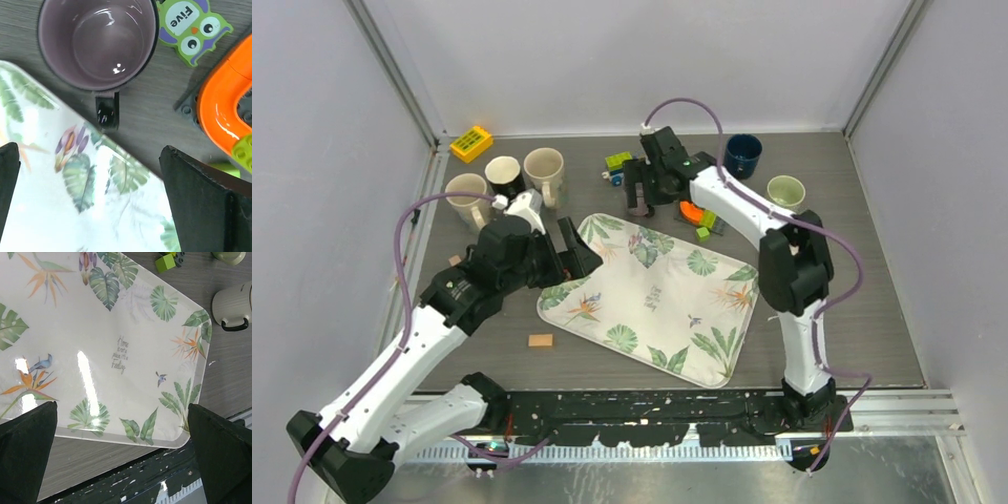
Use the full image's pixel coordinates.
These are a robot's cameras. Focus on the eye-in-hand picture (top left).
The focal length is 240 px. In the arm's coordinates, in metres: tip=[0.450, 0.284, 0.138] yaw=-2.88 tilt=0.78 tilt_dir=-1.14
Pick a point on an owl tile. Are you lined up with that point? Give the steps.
Owl tile: at (189, 23)
Spot straight below the gripper: (108, 126)
Offset right in the picture ≈ 0.076 m
Offset up in the picture ≈ 0.100 m
Picture right, in the arm's axes = (cos(yaw), sin(yaw)) = (cos(-2.88), sin(-2.88)) = (-0.966, -0.259)
Picture up, in the arm's axes = (-sin(yaw), cos(yaw)) = (0.259, -0.966)
Move = offset right × picture right + offset up × picture up = 0.076 × (-0.966, -0.259) + 0.100 × (0.259, -0.966) = (-0.048, -0.116) m
New position = tip + move = (0.450, 0.284) + (-0.048, -0.116) = (0.402, 0.168) m
Distance to move = √((-0.048)² + (-0.116)²) = 0.126 m
Lined up (within 0.02 m)? 0.126 ≥ 0.02, so no
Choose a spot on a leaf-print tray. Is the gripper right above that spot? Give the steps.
Leaf-print tray: at (27, 168)
Spot straight below the gripper: (108, 126)
Offset right in the picture ≈ -0.097 m
Offset up in the picture ≈ -0.053 m
Picture right, in the arm's axes = (cos(yaw), sin(yaw)) = (cos(-2.88), sin(-2.88)) = (-0.966, -0.259)
Picture up, in the arm's axes = (-sin(yaw), cos(yaw)) = (0.259, -0.966)
Move = offset right × picture right + offset up × picture up = -0.097 × (-0.966, -0.259) + (-0.053) × (0.259, -0.966) = (0.080, 0.076) m
New position = tip + move = (0.450, 0.284) + (0.080, 0.076) = (0.530, 0.360) m
Distance to move = √(0.080² + 0.076²) = 0.110 m
Lined up (within 0.02 m)? 0.110 ≥ 0.02, so no
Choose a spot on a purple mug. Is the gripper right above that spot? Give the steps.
Purple mug: at (97, 37)
Spot straight below the gripper: (108, 126)
Offset right in the picture ≈ -0.012 m
Offset up in the picture ≈ 0.094 m
Picture right, in the arm's axes = (cos(yaw), sin(yaw)) = (cos(-2.88), sin(-2.88)) = (-0.966, -0.259)
Picture up, in the arm's axes = (-sin(yaw), cos(yaw)) = (0.259, -0.966)
Move = offset right × picture right + offset up × picture up = -0.012 × (-0.966, -0.259) + 0.094 × (0.259, -0.966) = (0.036, -0.088) m
New position = tip + move = (0.450, 0.284) + (0.036, -0.088) = (0.486, 0.196) m
Distance to move = √(0.036² + (-0.088)²) = 0.095 m
Lined up (within 0.02 m)? 0.095 ≥ 0.02, so no
